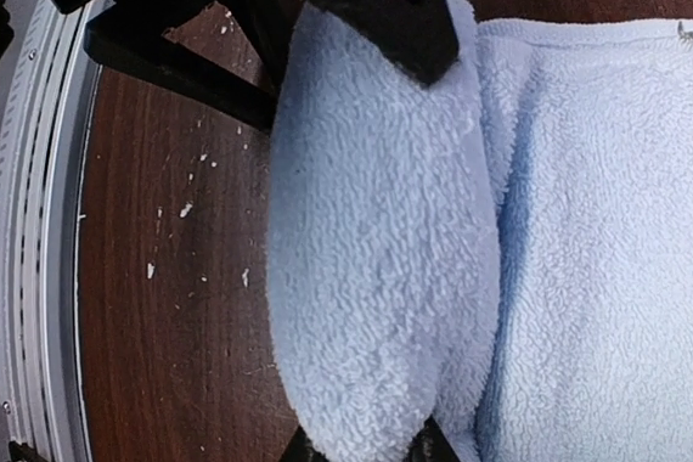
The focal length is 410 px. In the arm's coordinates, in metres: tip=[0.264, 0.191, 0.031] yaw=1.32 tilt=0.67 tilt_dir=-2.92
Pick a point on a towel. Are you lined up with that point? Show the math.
Towel: at (548, 196)
Spot straight below the gripper: (368, 427)
Gap right in the image ≈ 0.045 m
Gap up in the image ≈ 0.057 m
Image right, in the arm's axes = (cos(yaw), sin(yaw)) = (cos(1.32), sin(1.32)) = (0.248, 0.969)
Image up, in the arm's axes = (-sin(yaw), cos(yaw)) = (-0.969, 0.248)
Move = gap right × image right + gap up × image up = 0.045 × (0.248, 0.969) + 0.057 × (-0.969, 0.248) = (-0.044, 0.058) m
Goal = tip + move = (0.264, 0.191) + (-0.044, 0.058) = (0.220, 0.249) m
Length of the move = √((-0.044)² + 0.058²) = 0.073 m
Lined up (within 0.02 m)? 0.073 ≥ 0.02, so no
